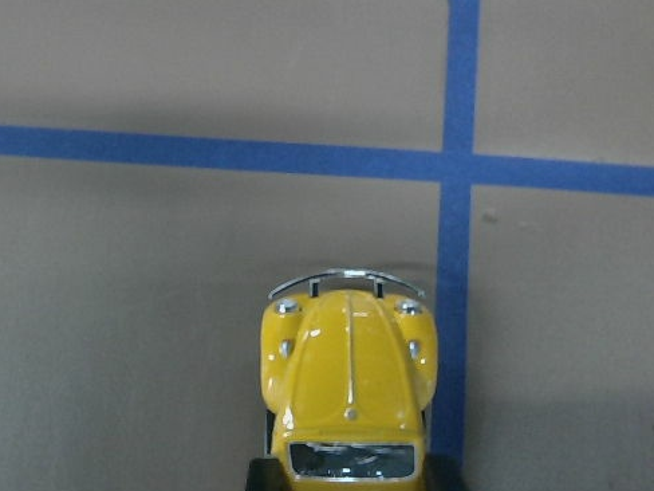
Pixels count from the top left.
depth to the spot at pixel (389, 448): 15 cm
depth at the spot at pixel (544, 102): 21 cm
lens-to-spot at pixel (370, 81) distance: 21 cm
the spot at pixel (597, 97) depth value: 21 cm
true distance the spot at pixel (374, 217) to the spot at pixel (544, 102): 7 cm
